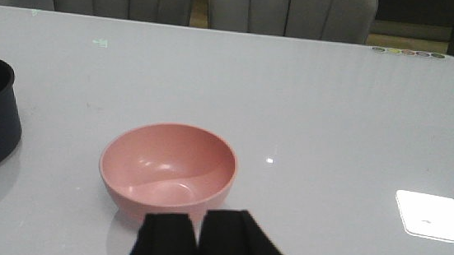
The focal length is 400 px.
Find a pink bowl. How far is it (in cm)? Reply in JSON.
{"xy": [161, 168], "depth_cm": 45.0}
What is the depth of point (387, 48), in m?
0.832
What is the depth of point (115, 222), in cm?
40.5
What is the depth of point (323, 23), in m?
1.222
